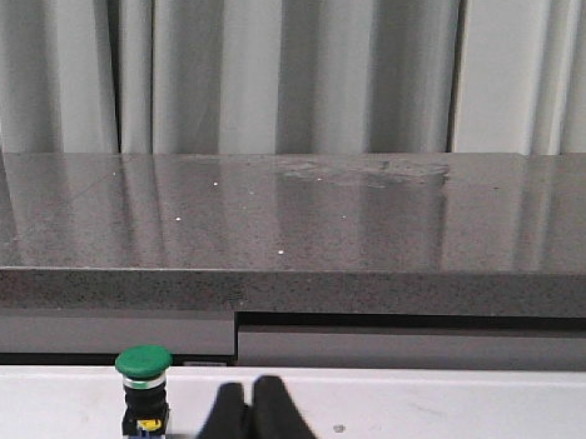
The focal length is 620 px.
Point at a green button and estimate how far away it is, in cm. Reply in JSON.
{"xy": [140, 360], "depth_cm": 42.9}
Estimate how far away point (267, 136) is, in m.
1.120
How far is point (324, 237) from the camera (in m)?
0.628
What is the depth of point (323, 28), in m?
1.088
